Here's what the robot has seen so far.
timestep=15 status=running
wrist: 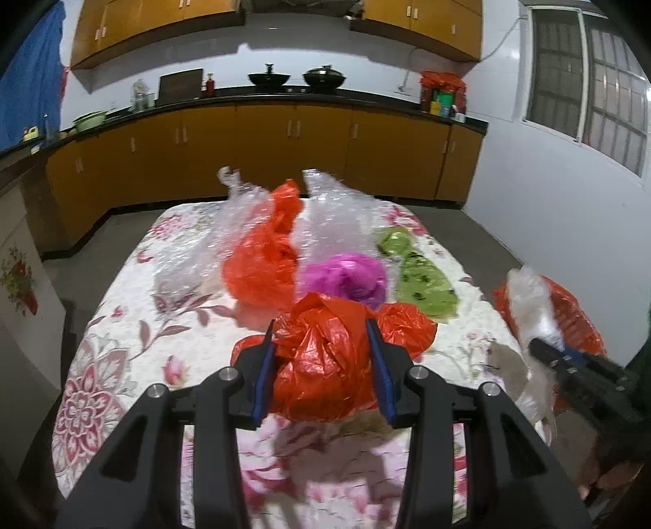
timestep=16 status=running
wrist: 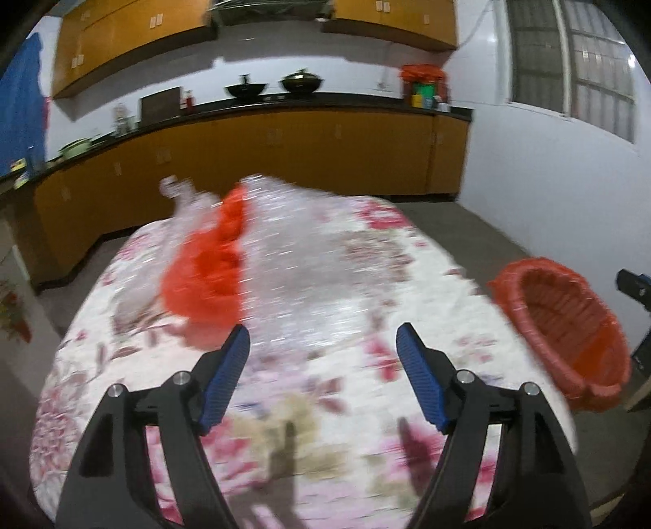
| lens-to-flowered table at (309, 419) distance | 16 centimeters |
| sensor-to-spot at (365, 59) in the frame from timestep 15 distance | 157 centimeters |
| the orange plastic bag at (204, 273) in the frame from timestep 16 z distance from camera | 20 centimeters |
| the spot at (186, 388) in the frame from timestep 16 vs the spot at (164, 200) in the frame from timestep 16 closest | the spot at (186, 388) in the frame from timestep 16 |
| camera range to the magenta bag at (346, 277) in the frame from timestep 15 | 23 centimeters |
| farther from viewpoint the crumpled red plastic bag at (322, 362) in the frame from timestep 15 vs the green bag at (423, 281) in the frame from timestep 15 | the green bag |
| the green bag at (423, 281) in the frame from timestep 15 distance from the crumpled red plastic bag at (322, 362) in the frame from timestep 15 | 26 centimeters |
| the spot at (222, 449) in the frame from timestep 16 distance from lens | 13 centimeters |
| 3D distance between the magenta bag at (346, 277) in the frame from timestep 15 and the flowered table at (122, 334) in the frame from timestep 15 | 26 centimeters |
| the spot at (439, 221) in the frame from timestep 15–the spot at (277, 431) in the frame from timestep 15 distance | 187 centimeters |
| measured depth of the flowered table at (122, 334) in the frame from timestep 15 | 21 centimeters |
